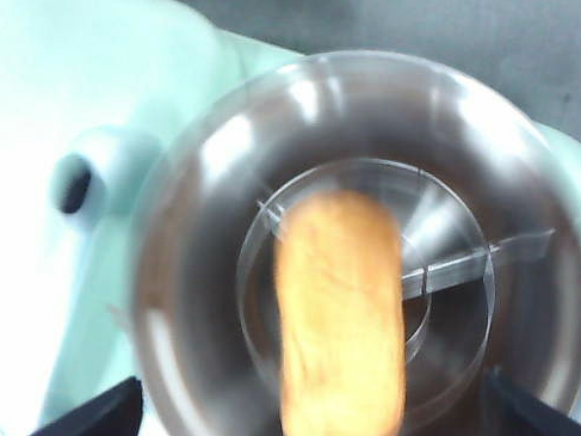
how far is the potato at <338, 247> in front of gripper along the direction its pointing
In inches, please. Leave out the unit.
2.6

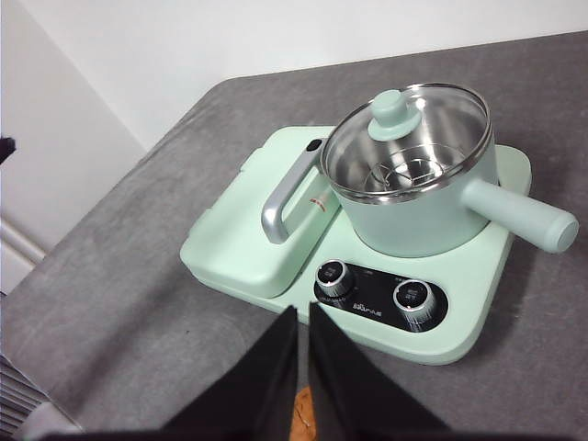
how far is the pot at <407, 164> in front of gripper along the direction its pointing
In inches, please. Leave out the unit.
11.4

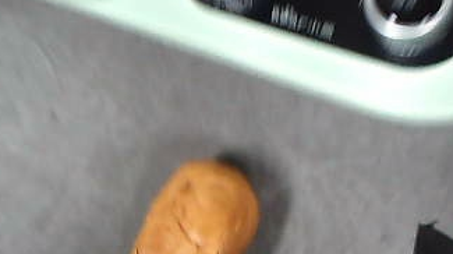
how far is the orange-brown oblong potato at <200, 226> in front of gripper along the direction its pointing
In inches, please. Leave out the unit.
5.4

